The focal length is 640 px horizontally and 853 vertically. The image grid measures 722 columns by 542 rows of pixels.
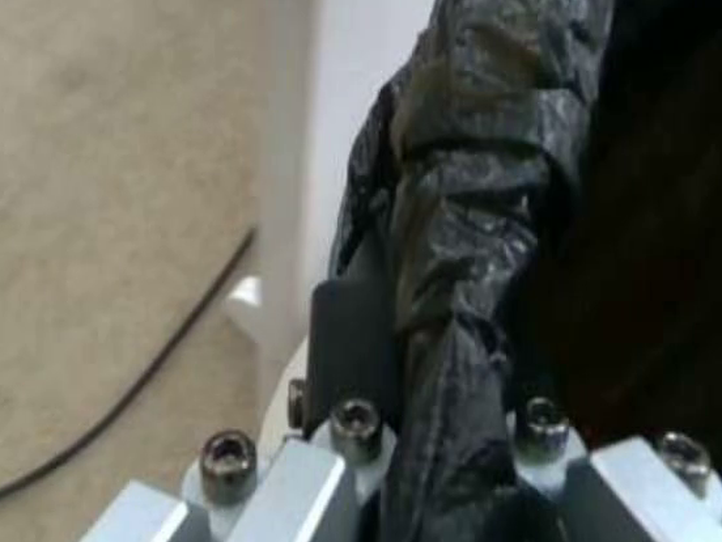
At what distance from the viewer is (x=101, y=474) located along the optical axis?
0.54 m

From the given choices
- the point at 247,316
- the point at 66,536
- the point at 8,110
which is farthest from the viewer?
the point at 8,110

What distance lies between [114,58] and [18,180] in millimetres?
173

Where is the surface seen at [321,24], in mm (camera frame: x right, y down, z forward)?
(-13, -61, 210)

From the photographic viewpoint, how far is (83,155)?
2.295ft

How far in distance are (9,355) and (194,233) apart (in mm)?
193

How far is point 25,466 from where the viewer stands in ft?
1.75

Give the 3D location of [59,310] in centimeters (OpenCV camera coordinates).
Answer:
(-28.9, 2.8, 60.7)

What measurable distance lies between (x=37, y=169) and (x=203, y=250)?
0.20 m

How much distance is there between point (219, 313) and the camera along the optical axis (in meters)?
0.63

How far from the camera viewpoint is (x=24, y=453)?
538 mm

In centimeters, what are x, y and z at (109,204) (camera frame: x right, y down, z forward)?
(-26.8, -5.3, 67.3)

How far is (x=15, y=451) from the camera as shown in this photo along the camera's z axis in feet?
1.77

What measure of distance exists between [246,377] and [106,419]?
126 millimetres

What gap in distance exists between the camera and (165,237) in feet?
2.17

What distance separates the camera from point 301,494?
88mm

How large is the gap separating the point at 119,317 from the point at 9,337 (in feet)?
0.32

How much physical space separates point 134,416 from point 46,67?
0.38 meters

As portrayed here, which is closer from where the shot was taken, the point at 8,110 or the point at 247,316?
the point at 247,316

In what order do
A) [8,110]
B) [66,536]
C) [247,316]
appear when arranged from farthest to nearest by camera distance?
[8,110], [247,316], [66,536]

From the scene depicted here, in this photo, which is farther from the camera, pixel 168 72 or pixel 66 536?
pixel 168 72

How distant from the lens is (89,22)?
2.637 ft

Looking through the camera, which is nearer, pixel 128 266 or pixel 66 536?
pixel 66 536
